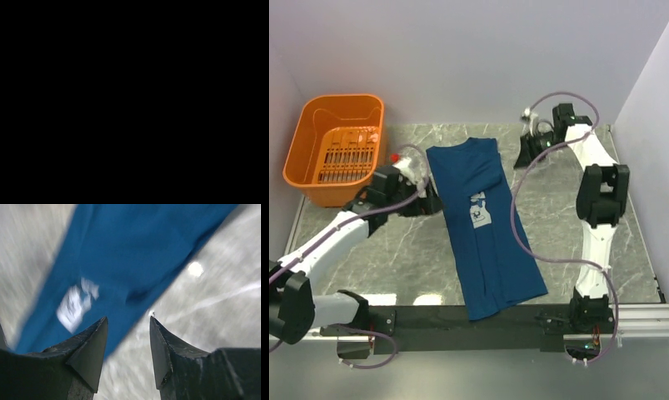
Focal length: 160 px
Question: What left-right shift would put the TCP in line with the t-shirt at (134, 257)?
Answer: 0.6 cm right.

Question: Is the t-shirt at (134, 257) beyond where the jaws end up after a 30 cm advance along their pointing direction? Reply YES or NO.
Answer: NO.

